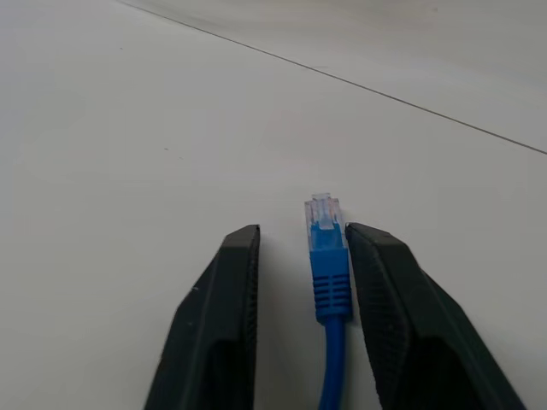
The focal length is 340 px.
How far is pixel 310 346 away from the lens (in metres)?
0.090

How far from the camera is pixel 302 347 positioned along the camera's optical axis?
0.294 ft

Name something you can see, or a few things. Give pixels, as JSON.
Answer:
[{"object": "blue Ethernet cable", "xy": [331, 281]}]

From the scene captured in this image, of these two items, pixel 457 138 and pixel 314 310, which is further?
pixel 457 138

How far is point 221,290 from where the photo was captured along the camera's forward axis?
0.065m

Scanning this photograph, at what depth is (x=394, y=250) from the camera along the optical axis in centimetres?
7.2

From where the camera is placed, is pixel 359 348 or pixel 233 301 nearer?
pixel 233 301

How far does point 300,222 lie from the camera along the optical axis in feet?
0.361

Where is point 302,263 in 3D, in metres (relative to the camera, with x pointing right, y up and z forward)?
(0.011, -0.018, 0.103)

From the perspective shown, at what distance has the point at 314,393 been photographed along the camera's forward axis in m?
0.084

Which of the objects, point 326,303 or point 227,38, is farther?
point 227,38

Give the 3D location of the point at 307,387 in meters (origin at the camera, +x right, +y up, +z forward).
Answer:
(0.010, -0.046, 0.084)

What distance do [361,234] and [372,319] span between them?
20mm

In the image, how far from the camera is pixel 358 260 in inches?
3.28

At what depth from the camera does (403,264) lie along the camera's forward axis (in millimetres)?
69

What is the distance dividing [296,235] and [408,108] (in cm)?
8.4

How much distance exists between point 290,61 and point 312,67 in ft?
0.041
